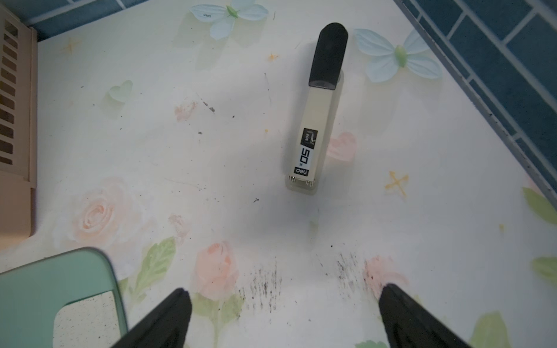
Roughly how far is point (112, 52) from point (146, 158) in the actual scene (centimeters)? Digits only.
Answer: 19.3
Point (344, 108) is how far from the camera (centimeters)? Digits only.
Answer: 24.2
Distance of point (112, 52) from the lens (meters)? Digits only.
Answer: 0.307
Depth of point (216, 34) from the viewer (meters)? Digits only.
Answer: 0.299
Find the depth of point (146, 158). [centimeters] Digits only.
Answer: 24.3
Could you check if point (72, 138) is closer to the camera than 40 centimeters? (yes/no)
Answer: Yes
